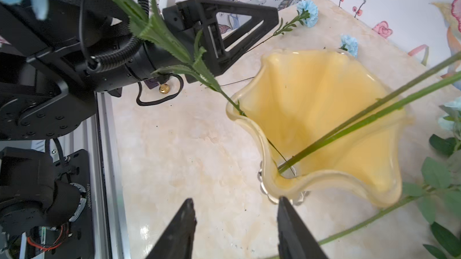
**If the photo is cropped starting at the lower edge, would the thin green stem @ (334, 134) be removed before the vase?
Options: yes | no**
yes

**After a vertical flip (top swapped with bottom), which half of the image would the vase be in, left or right?
Options: left | right**
right

